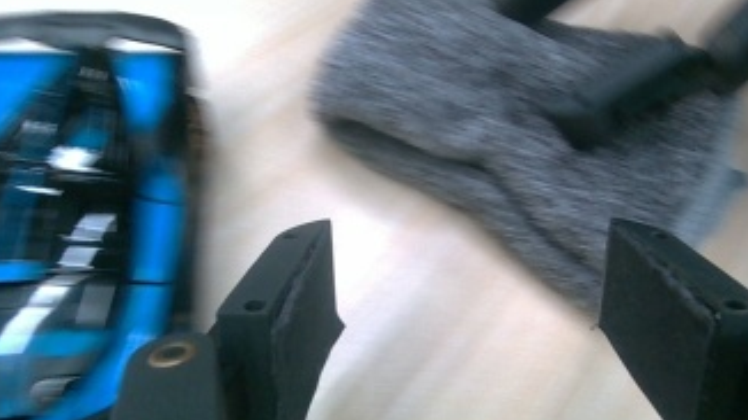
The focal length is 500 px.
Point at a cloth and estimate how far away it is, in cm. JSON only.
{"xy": [508, 168], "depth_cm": 15.6}
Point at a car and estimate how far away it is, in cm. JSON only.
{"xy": [56, 226], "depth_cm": 12.5}
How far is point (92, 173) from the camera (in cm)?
13.3
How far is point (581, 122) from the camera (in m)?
0.147
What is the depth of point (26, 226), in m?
0.124
